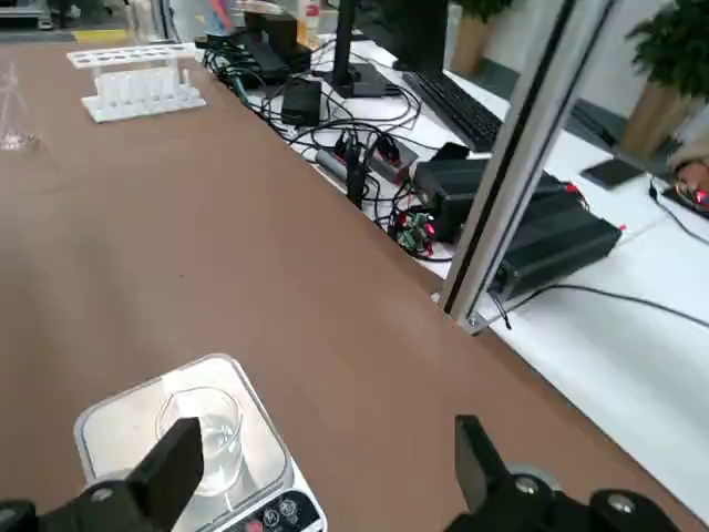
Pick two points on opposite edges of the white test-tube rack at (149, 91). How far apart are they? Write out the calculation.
Real size ≈ 13.0 cm
Opposite edges: (132, 47), (141, 115)
Size in pixels = √((141 - 132)² + (115 - 47)²) = 69 px
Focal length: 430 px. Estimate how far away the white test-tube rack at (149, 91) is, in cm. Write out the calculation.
Depth = focal length × real size / size in pixels = 430 × 13.0 / 69 = 81.0 cm
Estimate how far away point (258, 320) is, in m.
0.510
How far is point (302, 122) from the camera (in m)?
0.910
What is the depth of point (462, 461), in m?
0.130
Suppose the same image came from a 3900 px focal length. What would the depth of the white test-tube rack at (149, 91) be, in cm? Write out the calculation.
Depth = focal length × real size / size in pixels = 3900 × 13.0 / 69 = 734.8 cm
